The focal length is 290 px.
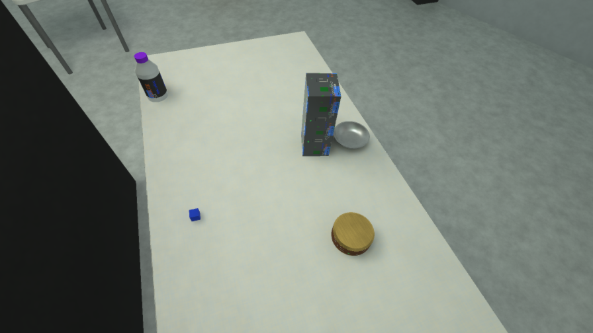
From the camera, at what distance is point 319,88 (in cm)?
60.1

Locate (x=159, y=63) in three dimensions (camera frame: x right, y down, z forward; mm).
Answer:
(-444, -335, 945)

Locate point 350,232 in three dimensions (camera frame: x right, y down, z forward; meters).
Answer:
(0.109, 0.134, 0.591)

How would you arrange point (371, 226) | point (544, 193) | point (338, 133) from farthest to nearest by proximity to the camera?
point (544, 193), point (338, 133), point (371, 226)

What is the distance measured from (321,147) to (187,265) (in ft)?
1.29

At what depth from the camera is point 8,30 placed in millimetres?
745

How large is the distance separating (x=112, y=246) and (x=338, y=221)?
0.83 metres

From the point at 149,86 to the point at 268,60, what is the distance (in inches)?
15.05

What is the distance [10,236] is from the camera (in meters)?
0.58

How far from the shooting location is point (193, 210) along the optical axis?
62.4 centimetres

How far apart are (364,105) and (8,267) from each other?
5.580 ft

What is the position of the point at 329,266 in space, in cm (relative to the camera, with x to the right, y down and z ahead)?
(6.7, 20.0, 58.5)

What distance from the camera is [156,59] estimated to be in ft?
3.13

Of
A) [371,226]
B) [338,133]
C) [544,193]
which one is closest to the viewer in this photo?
[371,226]

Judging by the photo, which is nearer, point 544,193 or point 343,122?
point 343,122

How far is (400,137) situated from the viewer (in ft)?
5.52

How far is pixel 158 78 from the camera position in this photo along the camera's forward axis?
79.6 cm

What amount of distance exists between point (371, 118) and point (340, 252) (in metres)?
1.30

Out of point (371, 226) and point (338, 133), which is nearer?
point (371, 226)

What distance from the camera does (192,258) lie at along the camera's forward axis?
0.58 metres

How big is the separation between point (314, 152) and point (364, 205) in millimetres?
178

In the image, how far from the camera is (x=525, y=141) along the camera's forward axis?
1.70 m
